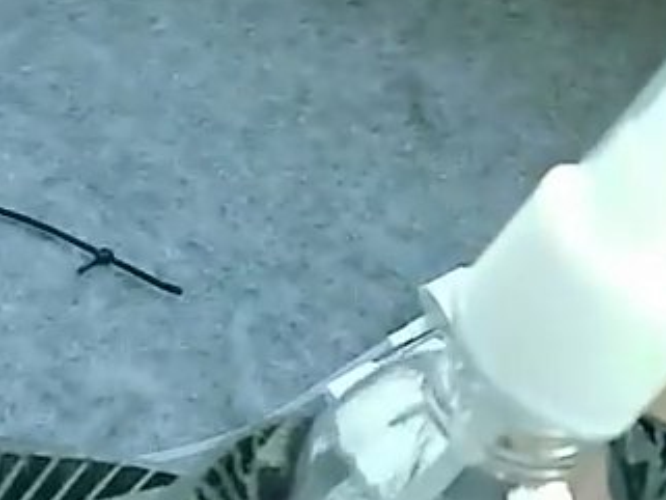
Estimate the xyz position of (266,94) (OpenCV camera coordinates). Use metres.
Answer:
(-0.026, -0.063, 0.386)

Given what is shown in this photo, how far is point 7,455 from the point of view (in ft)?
0.42

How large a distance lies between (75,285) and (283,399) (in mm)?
89

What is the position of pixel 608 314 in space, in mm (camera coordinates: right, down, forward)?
(25, 6, 83)

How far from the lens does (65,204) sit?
14.43 inches

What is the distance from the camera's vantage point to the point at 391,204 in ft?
1.13

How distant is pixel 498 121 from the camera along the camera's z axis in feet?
1.18

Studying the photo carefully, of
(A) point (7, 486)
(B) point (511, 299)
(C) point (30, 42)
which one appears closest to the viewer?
(B) point (511, 299)

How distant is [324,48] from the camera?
398 millimetres

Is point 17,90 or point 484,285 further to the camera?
point 17,90

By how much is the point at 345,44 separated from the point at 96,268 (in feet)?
0.45

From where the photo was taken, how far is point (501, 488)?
0.332 feet

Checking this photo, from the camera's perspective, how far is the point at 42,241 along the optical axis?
35.7cm

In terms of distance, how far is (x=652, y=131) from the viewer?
0.08 meters

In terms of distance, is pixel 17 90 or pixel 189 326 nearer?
pixel 189 326

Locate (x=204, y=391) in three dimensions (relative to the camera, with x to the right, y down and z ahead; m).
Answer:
(-0.041, 0.045, 0.311)

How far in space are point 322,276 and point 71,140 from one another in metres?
0.12

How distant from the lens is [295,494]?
107mm

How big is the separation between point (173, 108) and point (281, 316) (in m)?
0.11

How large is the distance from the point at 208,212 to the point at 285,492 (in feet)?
0.84

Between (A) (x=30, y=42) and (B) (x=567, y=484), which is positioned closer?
(B) (x=567, y=484)

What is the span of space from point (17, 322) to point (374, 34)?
179mm

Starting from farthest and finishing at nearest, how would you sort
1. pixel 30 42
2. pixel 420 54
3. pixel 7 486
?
pixel 30 42, pixel 420 54, pixel 7 486
